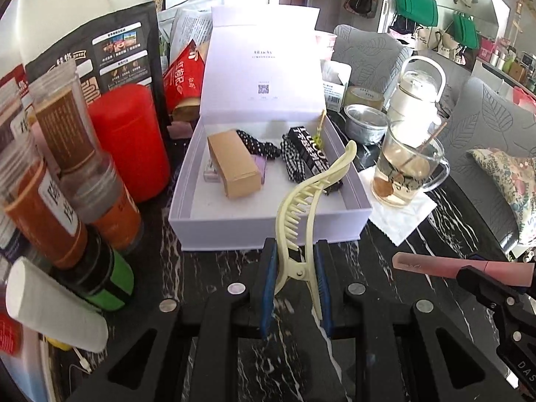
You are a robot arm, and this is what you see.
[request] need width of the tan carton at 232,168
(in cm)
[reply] Approximately 4.5 cm.
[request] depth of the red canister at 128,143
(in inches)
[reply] Looks like 8.5 in.
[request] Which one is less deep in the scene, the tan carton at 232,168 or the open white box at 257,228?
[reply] Should be the open white box.
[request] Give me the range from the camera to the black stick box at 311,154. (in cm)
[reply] 32.7 cm.
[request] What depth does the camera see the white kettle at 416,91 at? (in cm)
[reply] About 35.3 cm.
